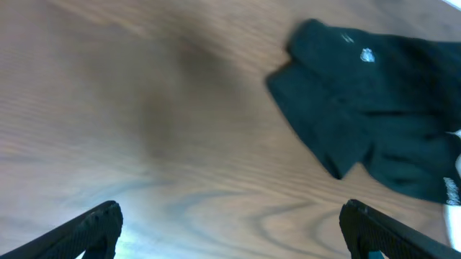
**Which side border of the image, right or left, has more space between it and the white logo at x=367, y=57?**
left

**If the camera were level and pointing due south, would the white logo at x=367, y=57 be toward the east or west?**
west

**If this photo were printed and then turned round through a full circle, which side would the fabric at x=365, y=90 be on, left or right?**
right

